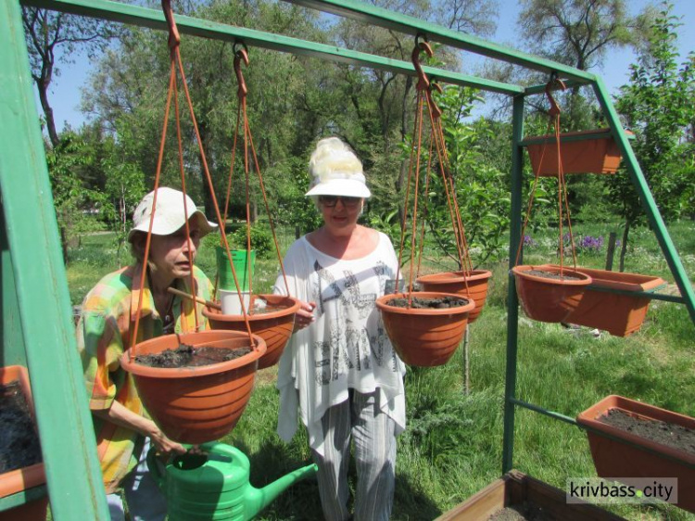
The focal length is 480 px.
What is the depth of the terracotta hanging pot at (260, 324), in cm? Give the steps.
Endpoints: (203, 312), (297, 312)
Actual span ≈ 26.1 cm
Span in the image = 297 - 203 = 94 px
Distance = focal length * actual span / span in the image = 480 * 26.1 / 94 = 133.3 cm
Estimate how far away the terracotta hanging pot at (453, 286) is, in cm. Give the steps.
Endpoints: (416, 280), (489, 280)
Actual span ≈ 27.4 cm
Span in the image = 489 - 416 = 73 px
Distance = focal length * actual span / span in the image = 480 * 27.4 / 73 = 180.2 cm
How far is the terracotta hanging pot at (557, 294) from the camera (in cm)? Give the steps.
Endpoints: (515, 282), (592, 282)
Actual span ≈ 28.1 cm
Span in the image = 592 - 515 = 77 px
Distance = focal length * actual span / span in the image = 480 * 28.1 / 77 = 175.2 cm
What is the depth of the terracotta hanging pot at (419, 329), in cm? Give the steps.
Endpoints: (376, 304), (475, 304)
Actual span ≈ 29.4 cm
Span in the image = 475 - 376 = 99 px
Distance = focal length * actual span / span in the image = 480 * 29.4 / 99 = 142.5 cm
